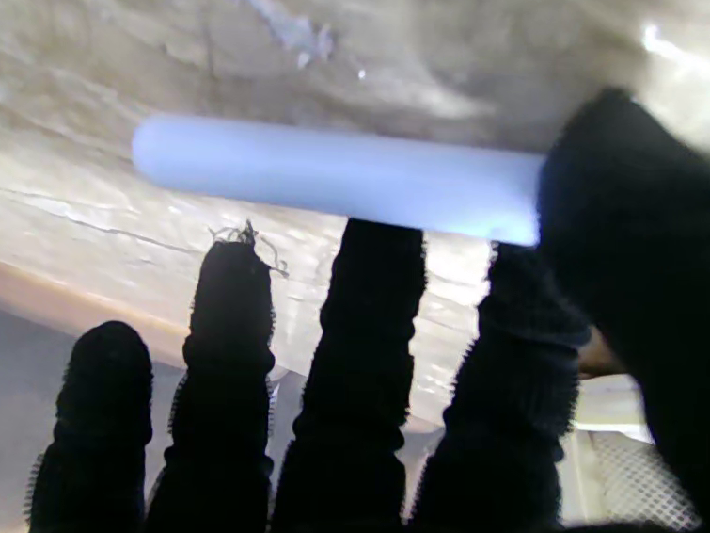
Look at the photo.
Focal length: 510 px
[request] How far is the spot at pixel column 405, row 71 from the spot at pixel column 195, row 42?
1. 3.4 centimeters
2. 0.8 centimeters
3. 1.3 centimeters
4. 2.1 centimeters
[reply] 1. 3.4 centimeters
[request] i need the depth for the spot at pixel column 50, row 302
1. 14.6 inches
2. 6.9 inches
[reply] 1. 14.6 inches
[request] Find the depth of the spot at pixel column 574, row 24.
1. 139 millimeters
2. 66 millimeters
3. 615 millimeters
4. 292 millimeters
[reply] 2. 66 millimeters
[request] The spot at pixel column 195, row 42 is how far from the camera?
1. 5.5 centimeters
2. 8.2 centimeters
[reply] 2. 8.2 centimeters
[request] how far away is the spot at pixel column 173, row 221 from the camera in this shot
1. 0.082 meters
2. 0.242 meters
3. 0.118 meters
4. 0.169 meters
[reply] 4. 0.169 meters
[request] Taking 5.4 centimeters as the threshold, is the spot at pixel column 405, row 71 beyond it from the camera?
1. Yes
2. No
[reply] 1. Yes
